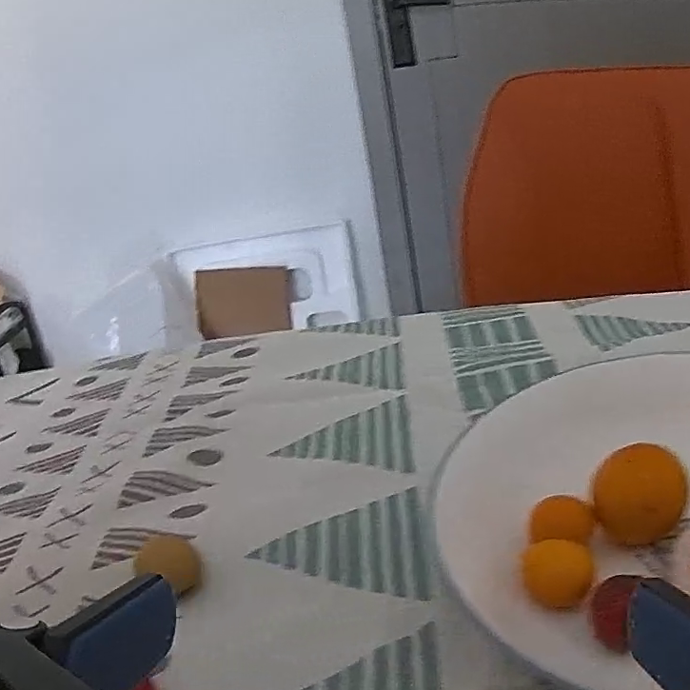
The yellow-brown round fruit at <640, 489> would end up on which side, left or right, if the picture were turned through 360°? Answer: right
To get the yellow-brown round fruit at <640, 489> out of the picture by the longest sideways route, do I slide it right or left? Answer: left
